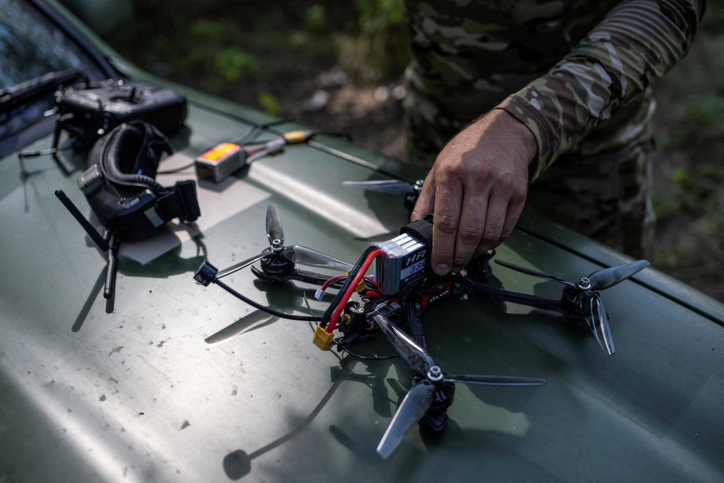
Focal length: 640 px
Estimate the distance from the camera to pixel (577,77). Report lengths in cm. -> Pixel (577,77) sits about 66.3 cm away.
Range to the drone propeller located at (426,385) in cm? -> Its depth is about 51.5 cm.
What is the distance between the camera and the battery with yellow label located at (220,162) in cm? -> Roughly 80.3 cm from the viewpoint.
For this image, determine the depth of the black cable located at (261,306). Report lengths in cm. -> Close to 59.8 cm.
What depth would a depth sensor at the camera report for the red power wire located at (350,290) in cm? -> About 55.5 cm.
From this vantage point, how far off is the quadcopter drone located at (408,305) in cm? -> 61.1 cm from the camera.
